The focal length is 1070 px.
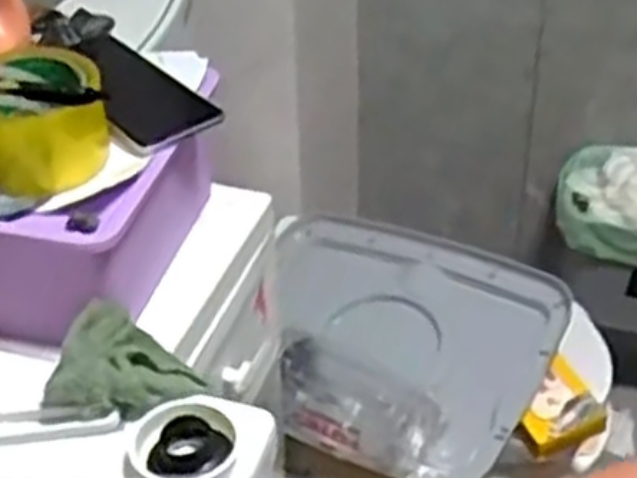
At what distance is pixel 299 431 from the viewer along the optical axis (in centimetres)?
112.1

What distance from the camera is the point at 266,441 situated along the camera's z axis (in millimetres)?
688

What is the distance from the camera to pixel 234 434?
2.293ft

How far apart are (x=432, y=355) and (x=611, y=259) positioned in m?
0.555

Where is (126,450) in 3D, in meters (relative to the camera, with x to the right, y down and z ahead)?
(-0.121, 0.134, 0.677)

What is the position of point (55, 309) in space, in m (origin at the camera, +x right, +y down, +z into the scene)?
(-0.186, 0.050, 0.753)

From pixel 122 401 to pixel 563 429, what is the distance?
548 mm

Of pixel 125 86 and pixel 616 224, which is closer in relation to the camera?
pixel 125 86

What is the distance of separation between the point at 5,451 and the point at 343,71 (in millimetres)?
908

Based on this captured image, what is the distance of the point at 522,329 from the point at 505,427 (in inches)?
4.83

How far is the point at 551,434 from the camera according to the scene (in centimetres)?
108.1

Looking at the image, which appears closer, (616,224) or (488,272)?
(488,272)

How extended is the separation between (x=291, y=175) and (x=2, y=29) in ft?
2.632

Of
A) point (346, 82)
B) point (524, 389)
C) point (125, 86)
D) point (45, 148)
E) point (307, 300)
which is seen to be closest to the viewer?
point (45, 148)

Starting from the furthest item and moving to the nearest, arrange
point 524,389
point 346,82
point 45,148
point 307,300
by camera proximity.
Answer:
point 346,82 → point 307,300 → point 524,389 → point 45,148

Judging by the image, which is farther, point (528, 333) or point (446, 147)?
point (446, 147)

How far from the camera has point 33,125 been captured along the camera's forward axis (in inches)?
28.47

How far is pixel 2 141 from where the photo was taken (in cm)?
71.7

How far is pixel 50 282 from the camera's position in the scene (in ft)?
2.403

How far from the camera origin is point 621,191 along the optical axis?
1.642 metres

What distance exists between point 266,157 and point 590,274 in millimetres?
532

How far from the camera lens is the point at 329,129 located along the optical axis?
1.491 meters

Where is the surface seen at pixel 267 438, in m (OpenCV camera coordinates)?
(-0.033, 0.128, 0.690)
